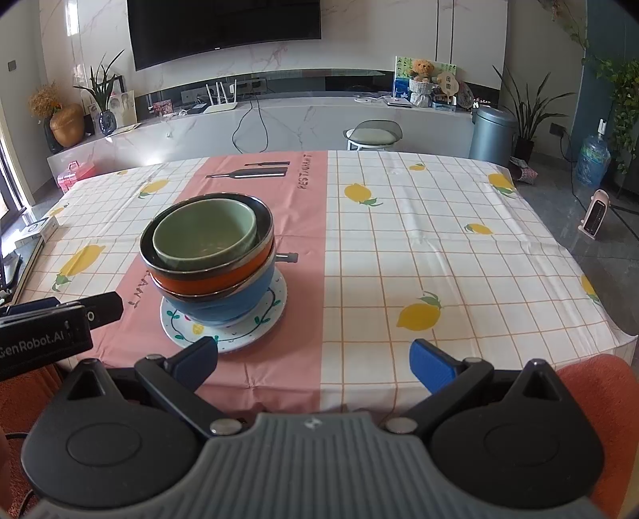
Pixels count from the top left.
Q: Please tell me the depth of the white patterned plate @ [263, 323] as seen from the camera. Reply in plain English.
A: Its depth is about 29.8 cm.
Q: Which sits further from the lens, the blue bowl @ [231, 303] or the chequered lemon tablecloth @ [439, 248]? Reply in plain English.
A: the chequered lemon tablecloth
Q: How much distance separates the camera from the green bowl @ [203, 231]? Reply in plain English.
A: Approximately 29.4 cm.
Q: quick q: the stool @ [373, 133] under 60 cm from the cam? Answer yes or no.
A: no
